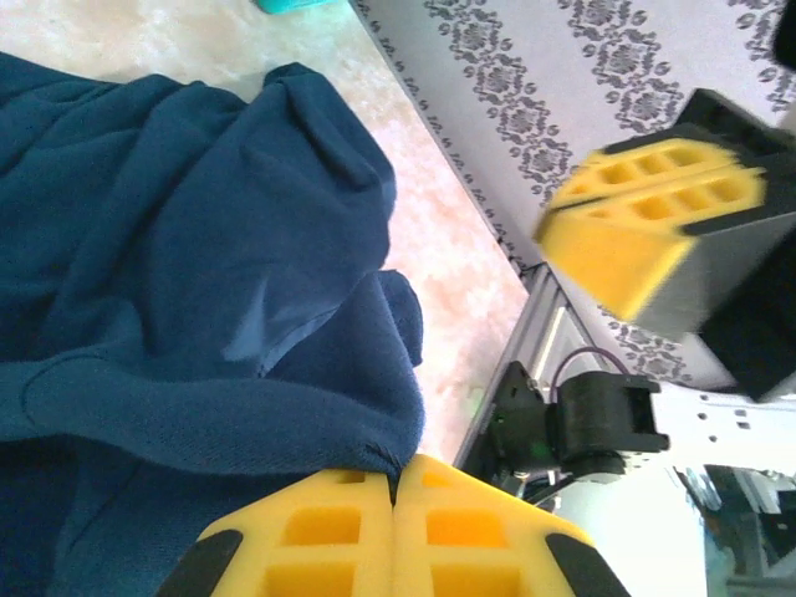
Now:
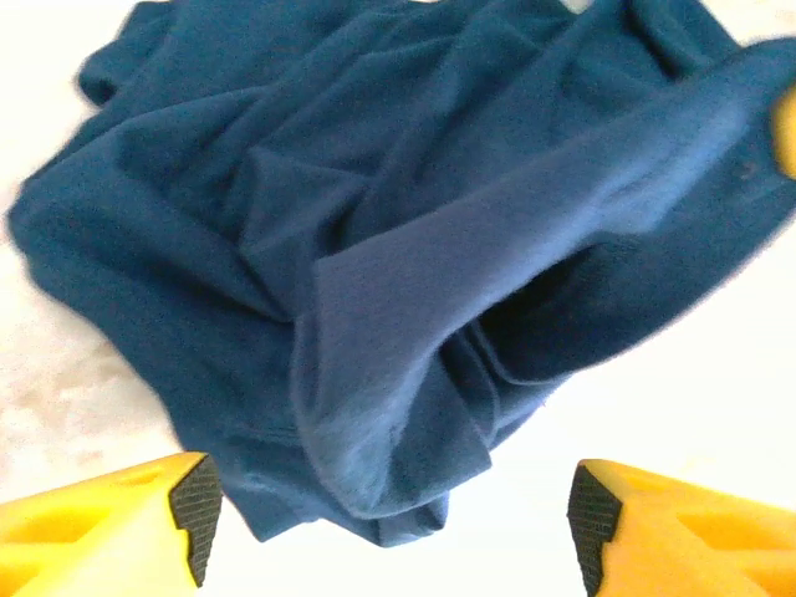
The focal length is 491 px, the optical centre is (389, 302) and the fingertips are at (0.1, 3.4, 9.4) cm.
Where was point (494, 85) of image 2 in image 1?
[172, 184]
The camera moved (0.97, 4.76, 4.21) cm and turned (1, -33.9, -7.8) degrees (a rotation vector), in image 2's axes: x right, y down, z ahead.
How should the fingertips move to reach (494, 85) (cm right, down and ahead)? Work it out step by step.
Match in image 1: (172, 184)
Lens distortion: small
Without the rotation = (172, 184) rotated by (-1, 33.9, 7.8) degrees = (492, 193)
Parallax in y = 193 − 85 = 108 px
Pixels from centre = 193 − 302 = -109 px
Depth = (focal length × move down − pixels from centre × move ahead) / parallax = (491 × 4.76 − (-109) × 4.21) / 108 = (2337.16 − (-458.89)) / 108 = 2796.05 / 108 = 25.9 cm
Right of the camera ≈ 5.6 cm
Down from the camera ≈ -11.6 cm
Offset = (right, down, depth) − fingertips = (5.6, -11.6, 25.9) − (0.1, 3.4, 9.4) = (5.5, -15.0, 16.5) cm
Is that point where the fingertips would close? no
